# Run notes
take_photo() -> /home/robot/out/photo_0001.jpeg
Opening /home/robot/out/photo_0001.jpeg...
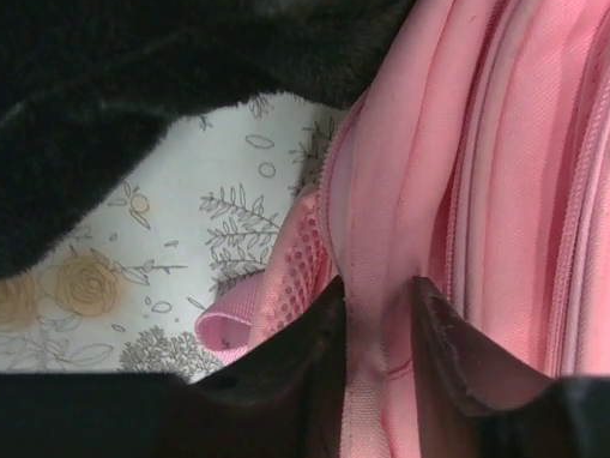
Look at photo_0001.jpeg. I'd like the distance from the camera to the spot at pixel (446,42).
approx. 134 mm
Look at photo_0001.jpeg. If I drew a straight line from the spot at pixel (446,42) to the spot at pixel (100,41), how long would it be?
approx. 83 mm
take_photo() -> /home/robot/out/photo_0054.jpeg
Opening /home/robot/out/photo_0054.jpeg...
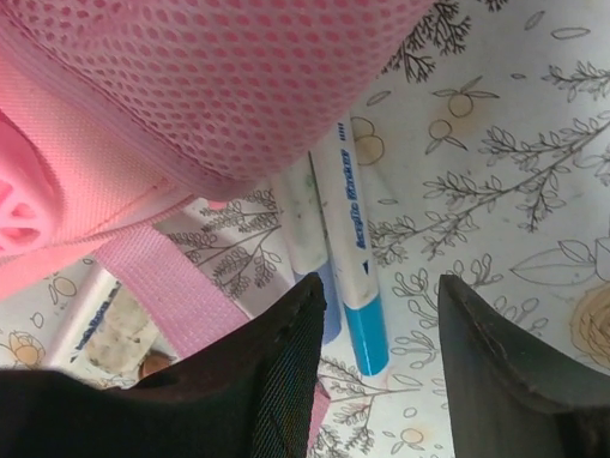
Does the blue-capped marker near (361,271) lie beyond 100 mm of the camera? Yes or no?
yes
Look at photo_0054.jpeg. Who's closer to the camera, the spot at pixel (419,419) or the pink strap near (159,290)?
the pink strap near (159,290)
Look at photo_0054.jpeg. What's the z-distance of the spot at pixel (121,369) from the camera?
approx. 215 mm
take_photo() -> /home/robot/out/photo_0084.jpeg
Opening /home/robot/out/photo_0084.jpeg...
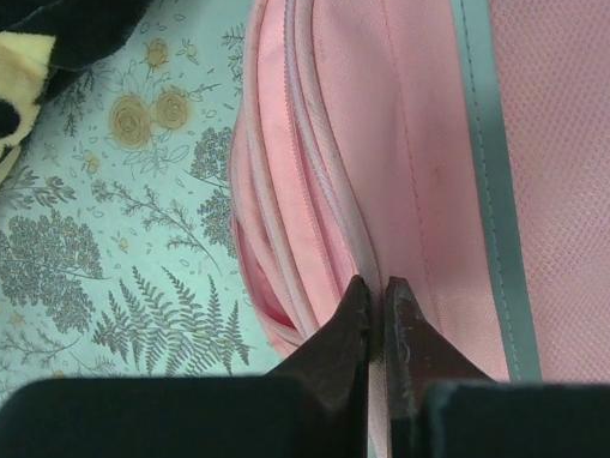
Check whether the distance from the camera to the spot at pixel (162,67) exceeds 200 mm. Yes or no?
yes
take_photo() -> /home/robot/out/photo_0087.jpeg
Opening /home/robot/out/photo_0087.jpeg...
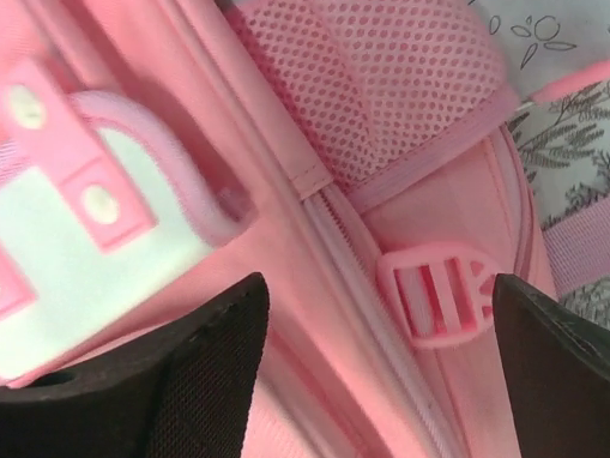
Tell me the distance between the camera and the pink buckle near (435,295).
approx. 163 mm
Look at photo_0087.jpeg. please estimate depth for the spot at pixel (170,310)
approx. 173 mm
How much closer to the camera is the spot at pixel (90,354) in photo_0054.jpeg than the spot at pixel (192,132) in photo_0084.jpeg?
158 mm
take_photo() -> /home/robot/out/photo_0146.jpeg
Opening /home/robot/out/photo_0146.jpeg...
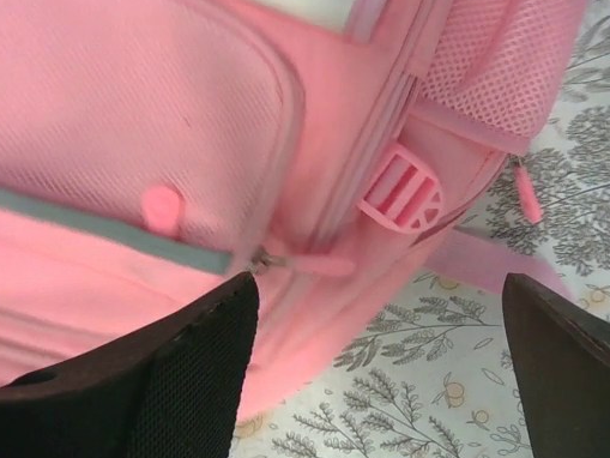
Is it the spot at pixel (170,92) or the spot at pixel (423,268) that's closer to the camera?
the spot at pixel (170,92)
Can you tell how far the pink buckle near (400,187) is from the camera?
approx. 203 mm
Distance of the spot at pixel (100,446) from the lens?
approx. 72 mm
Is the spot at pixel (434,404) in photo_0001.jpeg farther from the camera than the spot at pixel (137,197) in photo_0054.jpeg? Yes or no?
no
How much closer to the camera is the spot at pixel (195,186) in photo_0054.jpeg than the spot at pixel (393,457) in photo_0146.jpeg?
156 mm
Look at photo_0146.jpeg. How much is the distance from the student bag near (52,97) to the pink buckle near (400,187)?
approx. 135 mm
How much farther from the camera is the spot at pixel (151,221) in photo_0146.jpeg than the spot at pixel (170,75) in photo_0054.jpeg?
105 mm
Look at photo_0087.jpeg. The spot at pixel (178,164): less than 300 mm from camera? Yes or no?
yes
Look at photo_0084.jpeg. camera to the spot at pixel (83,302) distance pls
approx. 462 mm
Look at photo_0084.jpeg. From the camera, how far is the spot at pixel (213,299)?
approx. 393 mm
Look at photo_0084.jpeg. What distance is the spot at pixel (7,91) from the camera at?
approx. 329 mm
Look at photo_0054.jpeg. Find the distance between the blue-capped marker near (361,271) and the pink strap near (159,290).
approx. 64 mm
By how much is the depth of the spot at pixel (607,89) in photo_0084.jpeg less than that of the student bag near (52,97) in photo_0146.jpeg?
62 mm
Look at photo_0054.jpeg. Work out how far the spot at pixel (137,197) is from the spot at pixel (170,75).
approx. 42 mm
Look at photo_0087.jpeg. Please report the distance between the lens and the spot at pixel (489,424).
approx. 165 mm
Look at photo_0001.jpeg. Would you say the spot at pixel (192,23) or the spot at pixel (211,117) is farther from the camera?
the spot at pixel (211,117)
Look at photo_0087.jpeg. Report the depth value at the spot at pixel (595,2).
approx. 155 mm
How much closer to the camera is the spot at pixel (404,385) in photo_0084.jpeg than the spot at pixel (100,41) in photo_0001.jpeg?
42 mm
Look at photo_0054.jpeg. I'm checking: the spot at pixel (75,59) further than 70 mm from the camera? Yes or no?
yes
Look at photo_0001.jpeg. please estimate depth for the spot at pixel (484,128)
approx. 136 mm
